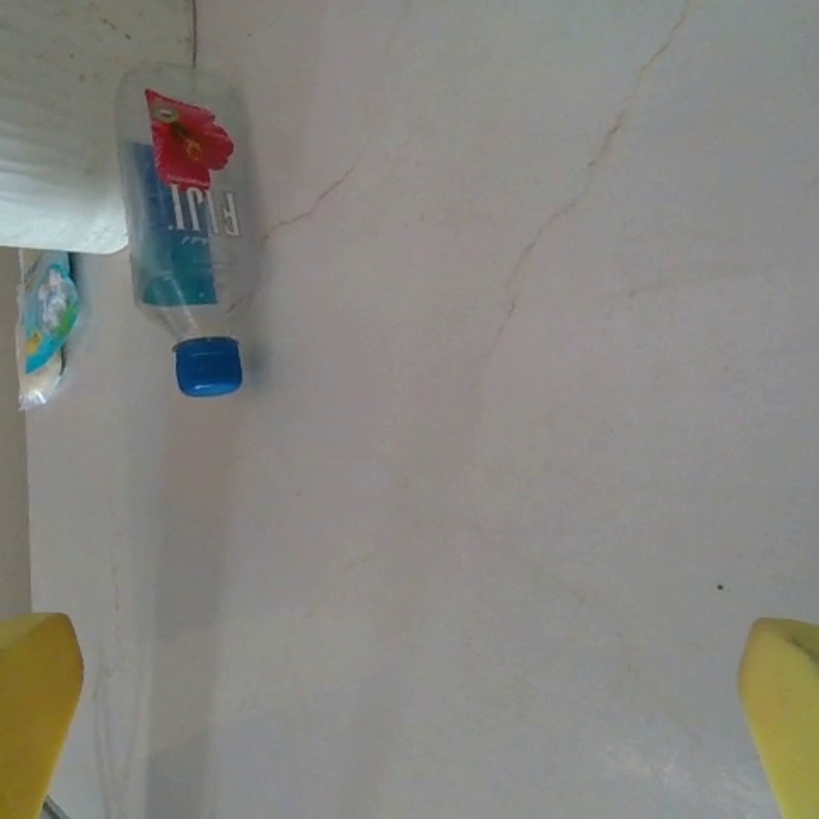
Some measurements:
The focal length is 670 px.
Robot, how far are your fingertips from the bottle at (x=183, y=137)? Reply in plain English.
Approximately 30.1 centimetres.
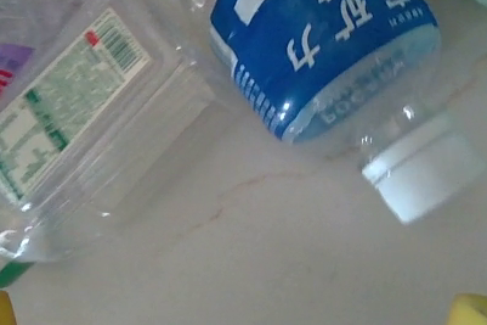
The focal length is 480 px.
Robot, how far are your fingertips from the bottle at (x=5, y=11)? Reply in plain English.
Approximately 16.0 centimetres.
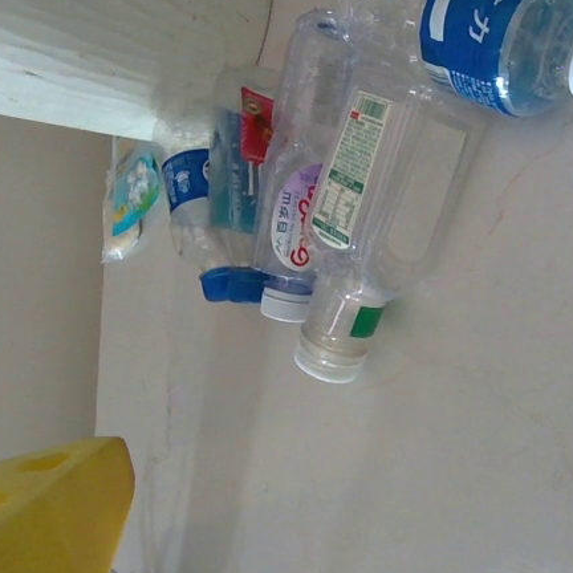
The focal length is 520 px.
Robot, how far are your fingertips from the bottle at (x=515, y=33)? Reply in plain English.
Approximately 17.1 centimetres.
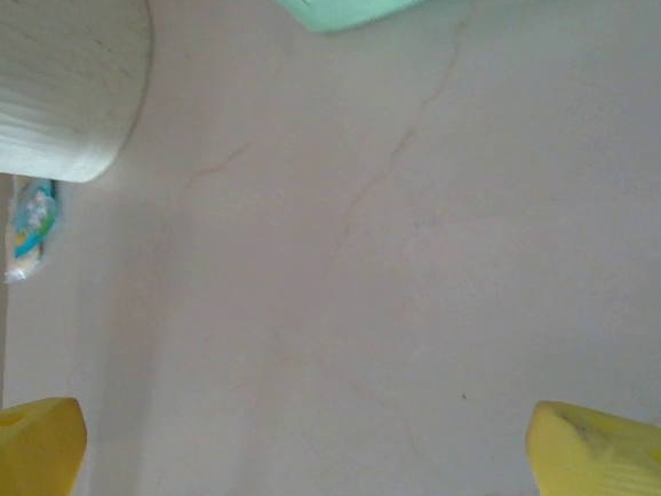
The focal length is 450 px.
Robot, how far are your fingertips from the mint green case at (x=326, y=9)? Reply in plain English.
Approximately 23.7 centimetres.
